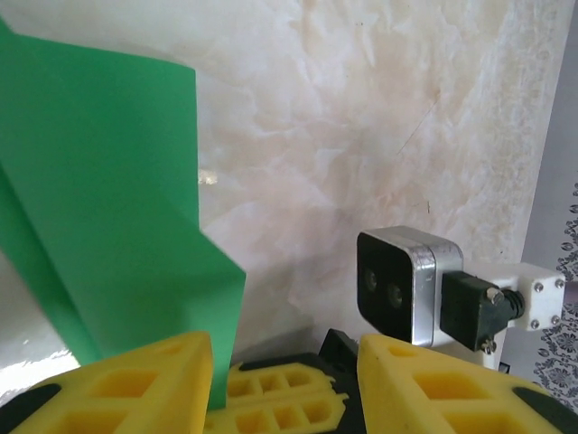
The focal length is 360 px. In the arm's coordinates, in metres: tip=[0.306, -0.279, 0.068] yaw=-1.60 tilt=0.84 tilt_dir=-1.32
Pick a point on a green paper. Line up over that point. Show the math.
Green paper: at (99, 124)
Going straight down, the gripper lands at: (179, 289)
Offset right in the image ≈ -0.022 m
Offset up in the image ≈ 0.057 m
Image right, in the arm's axes = (cos(yaw), sin(yaw)) = (cos(-1.60), sin(-1.60)) = (-0.029, -1.000)
Image up, in the arm's axes = (-sin(yaw), cos(yaw)) = (1.000, -0.029)
Move = offset right × image right + offset up × image up = -0.022 × (-0.029, -1.000) + 0.057 × (1.000, -0.029) = (0.058, 0.020) m
Target = tip + move = (0.306, -0.279) + (0.058, 0.020) = (0.364, -0.259) m
Distance to move = √(0.058² + 0.020²) = 0.061 m
Lined up before the move (within 0.02 m)? 0.061 ≥ 0.02, so no
